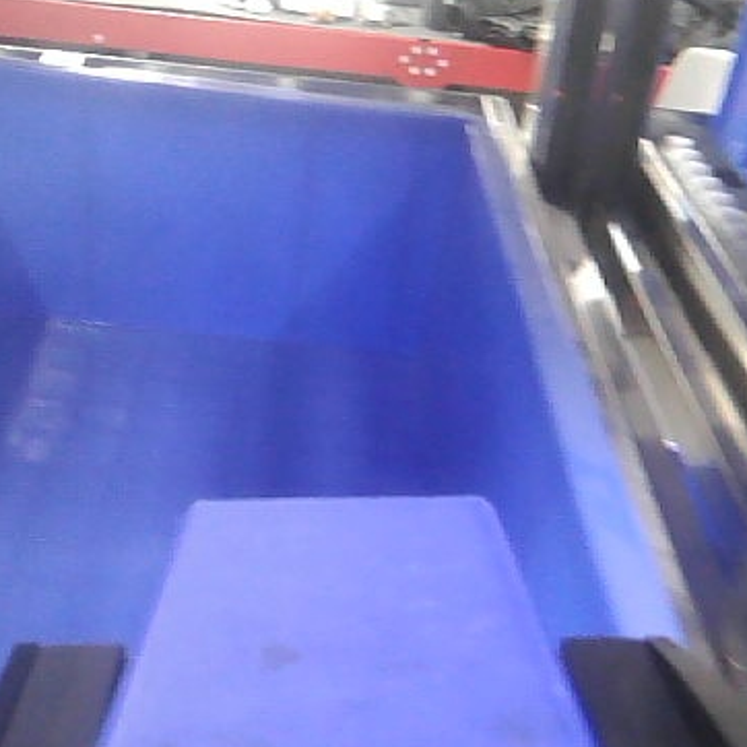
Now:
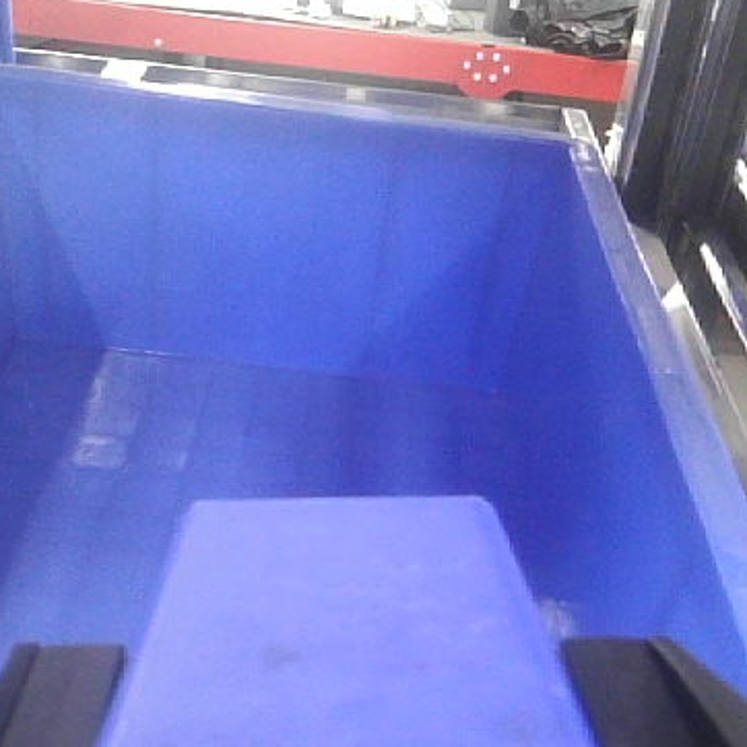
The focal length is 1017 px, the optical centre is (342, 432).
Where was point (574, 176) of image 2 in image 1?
[475, 150]
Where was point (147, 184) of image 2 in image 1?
[82, 162]
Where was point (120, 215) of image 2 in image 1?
[57, 192]
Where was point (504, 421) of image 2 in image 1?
[421, 381]
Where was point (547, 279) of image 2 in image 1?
[455, 246]
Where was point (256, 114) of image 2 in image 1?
[184, 96]
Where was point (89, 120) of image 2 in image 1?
[25, 102]
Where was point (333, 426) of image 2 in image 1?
[262, 387]
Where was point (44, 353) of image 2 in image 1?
out of view
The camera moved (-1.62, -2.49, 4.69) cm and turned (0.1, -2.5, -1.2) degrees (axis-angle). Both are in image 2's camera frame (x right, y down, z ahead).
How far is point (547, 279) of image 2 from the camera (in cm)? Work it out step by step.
Same point in image 1: (455, 246)
Lens distortion: small
Corrected for the turn = (455, 246) rotated by (-0.1, 2.5, 1.2) degrees = (504, 250)
Disparity in x = 504 - 547 = -43 px
Pixels from centre = 504 - 342 = 162 px
Depth = (focal length * move right - pixels from centre * move ahead) / disparity = (1017 * (-1.62) - 162 * 4.69) / (-43) = (-1647.54 - 759.78) / (-43) = -2407.32 / (-43) = 56.0 cm
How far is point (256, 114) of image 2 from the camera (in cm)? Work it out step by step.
Same point in image 1: (184, 96)
Lens distortion: small
Corrected for the turn = (184, 96) rotated by (-0.1, 2.5, 1.2) degrees = (236, 97)
Disparity in x = 236 - 256 = -20 px
Pixels from centre = 236 - 342 = -106 px
Depth = (focal length * move right - pixels from centre * move ahead) / disparity = (1017 * (-1.62) - (-106) * 4.69) / (-20) = (-1647.54 - (-497.14)) / (-20) = -1150.4 / (-20) = 57.5 cm
